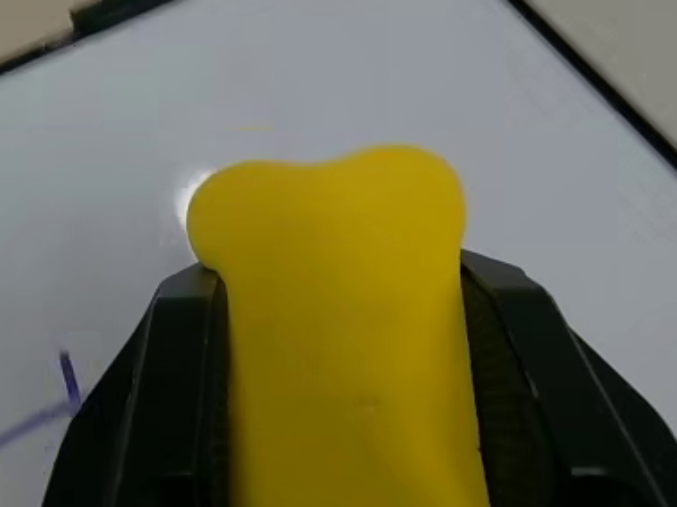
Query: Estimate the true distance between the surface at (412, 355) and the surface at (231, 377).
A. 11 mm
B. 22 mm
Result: B
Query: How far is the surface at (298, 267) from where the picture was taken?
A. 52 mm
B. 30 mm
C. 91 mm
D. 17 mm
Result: C
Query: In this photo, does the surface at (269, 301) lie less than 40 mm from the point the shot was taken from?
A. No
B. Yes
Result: A
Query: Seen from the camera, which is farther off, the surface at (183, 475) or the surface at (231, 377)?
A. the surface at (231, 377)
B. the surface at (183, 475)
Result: A
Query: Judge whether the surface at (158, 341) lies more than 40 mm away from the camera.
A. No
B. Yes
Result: B
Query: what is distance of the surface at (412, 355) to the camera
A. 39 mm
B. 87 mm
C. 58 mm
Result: B
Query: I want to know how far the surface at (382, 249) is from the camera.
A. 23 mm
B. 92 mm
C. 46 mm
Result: B
